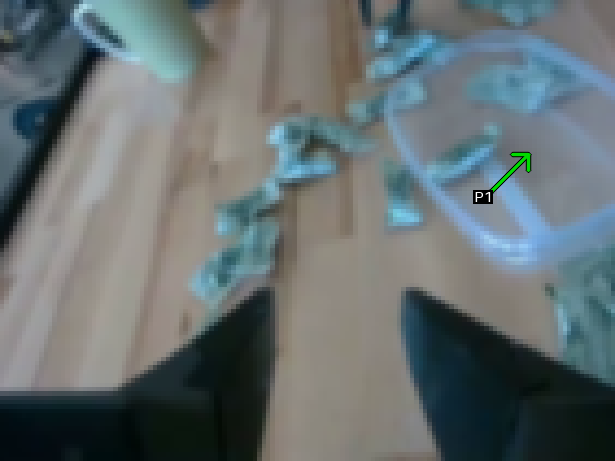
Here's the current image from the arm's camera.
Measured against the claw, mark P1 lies right.
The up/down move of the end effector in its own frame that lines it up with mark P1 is 17 mm up.
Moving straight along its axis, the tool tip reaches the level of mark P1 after 151 mm.
